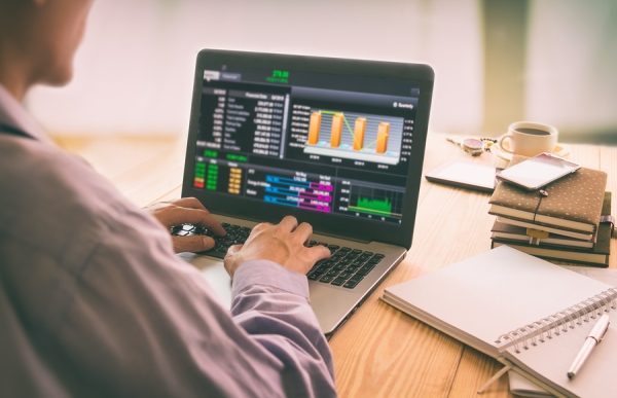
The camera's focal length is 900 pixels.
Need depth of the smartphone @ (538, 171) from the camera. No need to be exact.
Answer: 4 feet.
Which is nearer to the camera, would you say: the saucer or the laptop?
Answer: The laptop.
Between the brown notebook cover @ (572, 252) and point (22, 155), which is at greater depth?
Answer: The brown notebook cover @ (572, 252).
